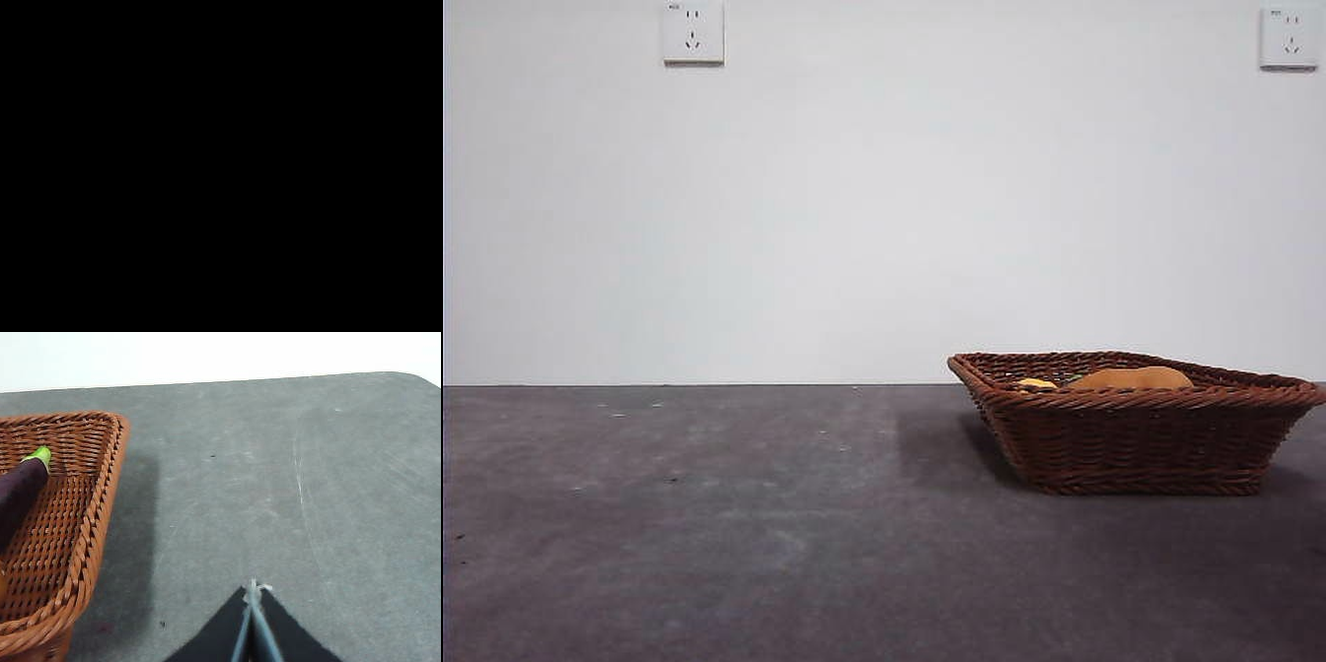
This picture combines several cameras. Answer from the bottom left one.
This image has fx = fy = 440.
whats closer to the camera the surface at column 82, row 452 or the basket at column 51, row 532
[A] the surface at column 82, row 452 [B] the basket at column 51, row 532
[B] the basket at column 51, row 532
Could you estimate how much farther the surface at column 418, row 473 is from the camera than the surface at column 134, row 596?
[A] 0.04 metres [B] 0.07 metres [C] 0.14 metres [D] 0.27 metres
[C] 0.14 metres
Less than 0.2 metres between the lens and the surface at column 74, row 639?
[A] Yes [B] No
[B] No
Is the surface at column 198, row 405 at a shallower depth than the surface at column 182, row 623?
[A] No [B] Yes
[A] No
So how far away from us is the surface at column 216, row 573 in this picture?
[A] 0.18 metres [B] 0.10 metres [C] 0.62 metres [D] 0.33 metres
[D] 0.33 metres
